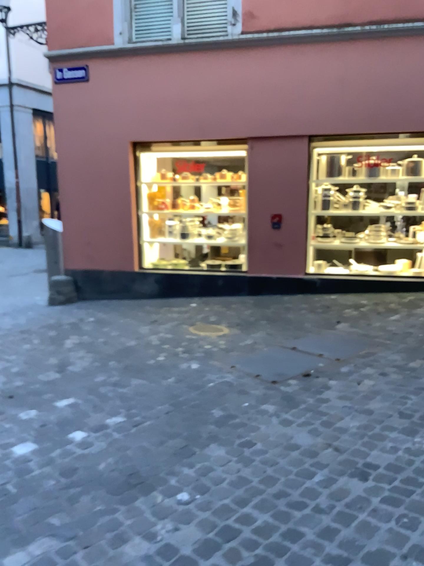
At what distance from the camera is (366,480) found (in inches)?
81.3

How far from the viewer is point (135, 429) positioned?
2.78 meters

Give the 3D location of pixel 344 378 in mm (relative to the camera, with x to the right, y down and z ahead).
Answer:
(951, 721, 3359)

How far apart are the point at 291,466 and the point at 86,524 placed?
95 centimetres

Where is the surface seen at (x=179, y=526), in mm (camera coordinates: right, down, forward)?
(-128, 987, 1867)

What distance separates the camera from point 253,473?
2201 millimetres

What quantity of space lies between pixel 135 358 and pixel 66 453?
1643 millimetres

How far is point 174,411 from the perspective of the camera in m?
2.99

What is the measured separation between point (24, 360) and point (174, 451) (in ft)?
7.73

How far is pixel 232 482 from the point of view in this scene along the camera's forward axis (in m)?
2.14

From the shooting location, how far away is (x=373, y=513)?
185 cm

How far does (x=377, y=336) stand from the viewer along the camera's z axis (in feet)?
14.3

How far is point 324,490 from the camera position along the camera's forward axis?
2.01 m

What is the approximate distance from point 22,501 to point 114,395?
4.03ft

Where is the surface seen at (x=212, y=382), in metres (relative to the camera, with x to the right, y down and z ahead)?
(0.01, 0.78, 3.46)

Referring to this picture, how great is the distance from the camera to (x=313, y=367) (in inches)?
144
